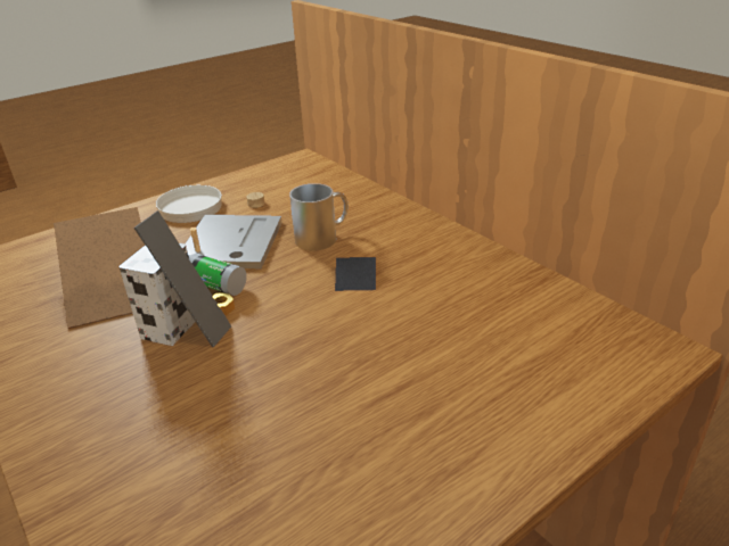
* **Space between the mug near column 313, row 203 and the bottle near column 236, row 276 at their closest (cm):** 15.6
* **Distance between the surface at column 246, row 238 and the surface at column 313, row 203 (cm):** 18.2
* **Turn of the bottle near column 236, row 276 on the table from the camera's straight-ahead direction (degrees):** 58
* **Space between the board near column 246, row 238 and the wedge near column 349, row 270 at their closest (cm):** 14.8
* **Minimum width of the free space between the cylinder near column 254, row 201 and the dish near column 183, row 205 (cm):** 5.7
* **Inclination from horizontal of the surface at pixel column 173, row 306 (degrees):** 90
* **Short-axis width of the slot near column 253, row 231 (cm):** 2.9
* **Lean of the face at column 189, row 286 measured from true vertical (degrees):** 25
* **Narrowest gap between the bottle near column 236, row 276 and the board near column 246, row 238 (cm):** 1.0
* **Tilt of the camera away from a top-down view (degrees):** 57
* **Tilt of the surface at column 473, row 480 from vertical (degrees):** 90
